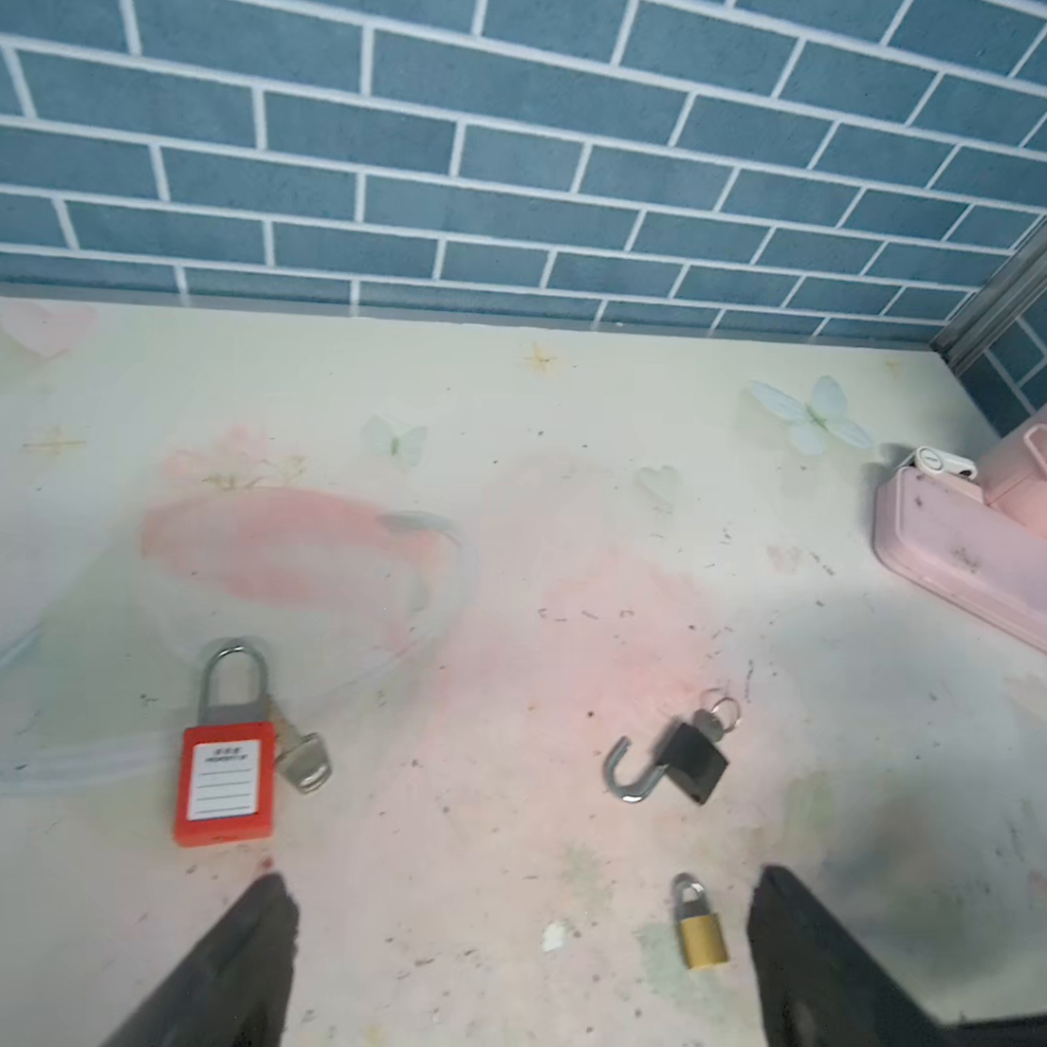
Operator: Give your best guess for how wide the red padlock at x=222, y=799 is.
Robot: 0.039 m
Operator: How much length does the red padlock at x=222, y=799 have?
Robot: 0.092 m
